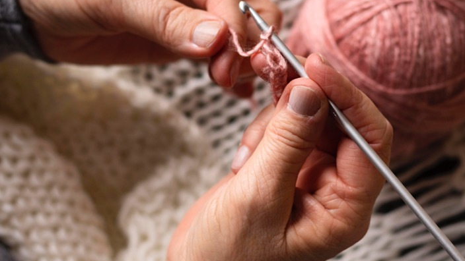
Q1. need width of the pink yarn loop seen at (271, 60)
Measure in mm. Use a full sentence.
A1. A grasp on the pink yarn loop seen at (271, 60) requires a jaw opening of about 11 mm.

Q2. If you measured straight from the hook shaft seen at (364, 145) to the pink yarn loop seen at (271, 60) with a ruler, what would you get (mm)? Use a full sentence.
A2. Going straight from the hook shaft seen at (364, 145) to the pink yarn loop seen at (271, 60) covers 50 mm.

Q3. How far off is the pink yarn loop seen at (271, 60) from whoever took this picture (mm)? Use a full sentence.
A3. Seen from the camera, the pink yarn loop seen at (271, 60) lies at a depth of 318 mm.

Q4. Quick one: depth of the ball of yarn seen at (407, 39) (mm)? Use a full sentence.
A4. The distance from the camera to the ball of yarn seen at (407, 39) is 379 mm.

